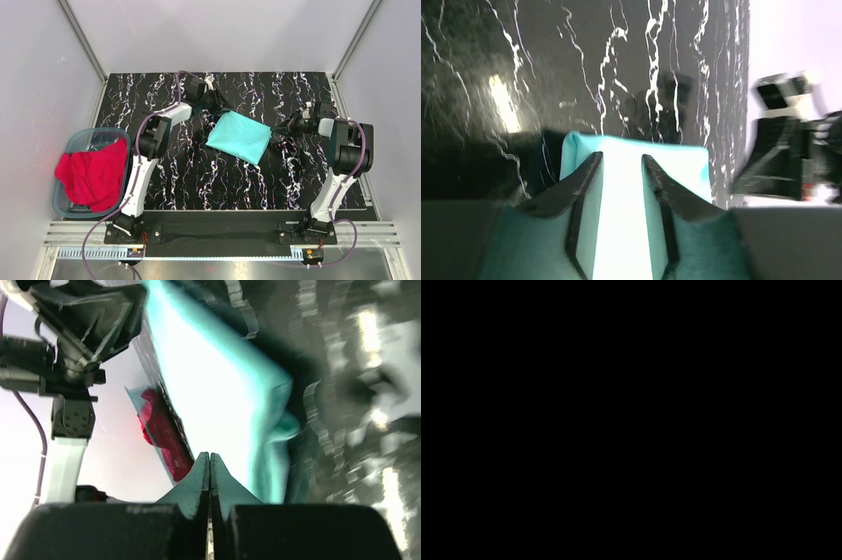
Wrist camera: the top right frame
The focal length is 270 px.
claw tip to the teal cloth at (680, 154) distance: 5 inches
